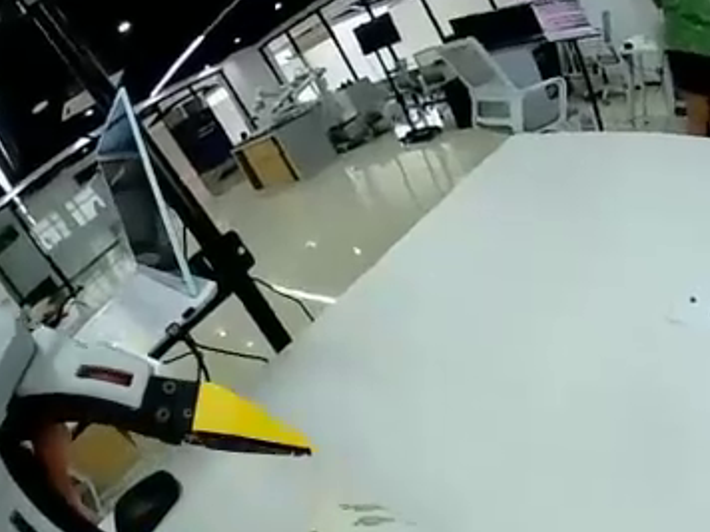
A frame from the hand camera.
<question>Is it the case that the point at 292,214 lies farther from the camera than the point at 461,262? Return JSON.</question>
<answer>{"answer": true}</answer>
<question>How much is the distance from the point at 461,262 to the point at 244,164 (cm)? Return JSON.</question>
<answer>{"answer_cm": 463.3}</answer>
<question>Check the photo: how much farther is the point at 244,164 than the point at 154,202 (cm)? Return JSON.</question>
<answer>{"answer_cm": 441.3}</answer>
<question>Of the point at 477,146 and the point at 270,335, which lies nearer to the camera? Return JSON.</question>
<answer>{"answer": "point at 270,335"}</answer>
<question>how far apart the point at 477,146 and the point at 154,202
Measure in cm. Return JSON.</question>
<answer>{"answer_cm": 339.0}</answer>
